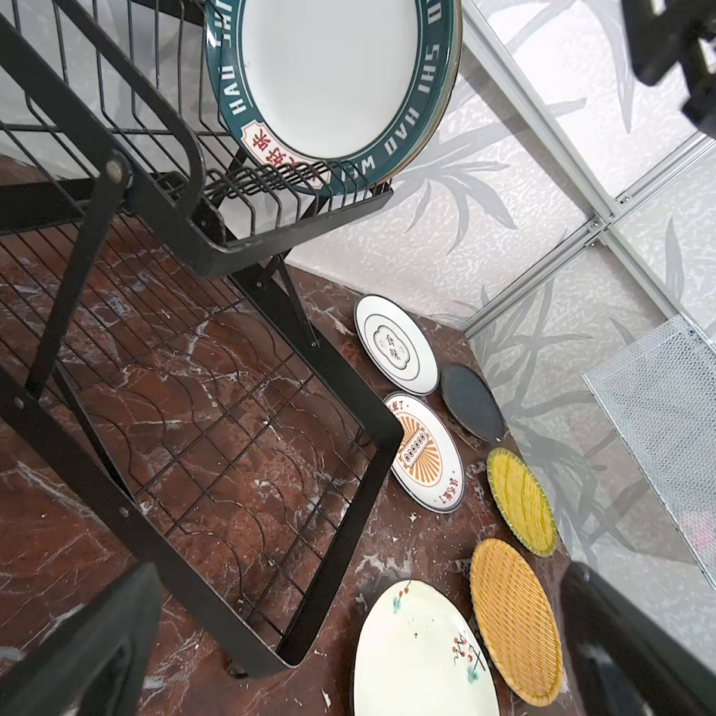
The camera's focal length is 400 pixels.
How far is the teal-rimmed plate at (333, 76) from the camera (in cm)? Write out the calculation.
Physical size ≈ 19.2 cm
Edges: (216, 98), (448, 98)
Apparent size = 448 - 216 = 232 px
Depth = focal length * physical size / apparent size = 400 * 19.2 / 232 = 33.1 cm
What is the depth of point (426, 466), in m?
0.601
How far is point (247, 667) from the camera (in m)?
0.285
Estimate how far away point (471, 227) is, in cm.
78.0
